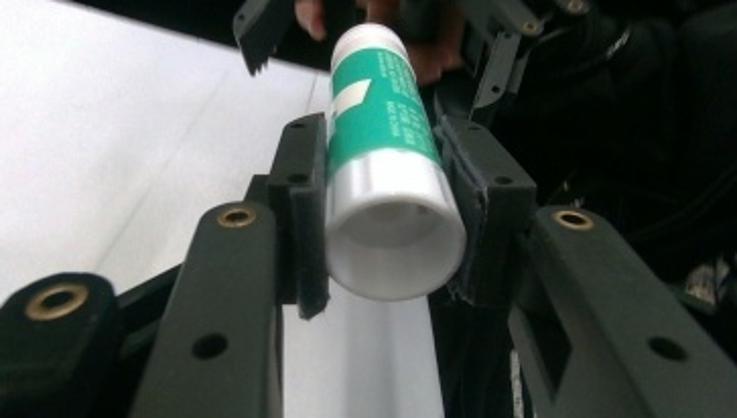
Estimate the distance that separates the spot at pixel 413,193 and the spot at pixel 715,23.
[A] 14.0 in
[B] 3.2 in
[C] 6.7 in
A
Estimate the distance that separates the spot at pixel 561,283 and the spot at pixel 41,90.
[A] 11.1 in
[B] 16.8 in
B
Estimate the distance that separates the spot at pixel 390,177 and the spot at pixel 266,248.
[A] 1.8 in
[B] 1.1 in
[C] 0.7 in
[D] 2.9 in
B
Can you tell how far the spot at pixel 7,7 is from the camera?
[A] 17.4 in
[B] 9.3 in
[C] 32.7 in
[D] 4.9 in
A
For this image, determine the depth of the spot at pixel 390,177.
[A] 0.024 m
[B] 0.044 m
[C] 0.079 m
C
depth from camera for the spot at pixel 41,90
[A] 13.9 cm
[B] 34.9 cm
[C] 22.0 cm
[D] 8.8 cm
B
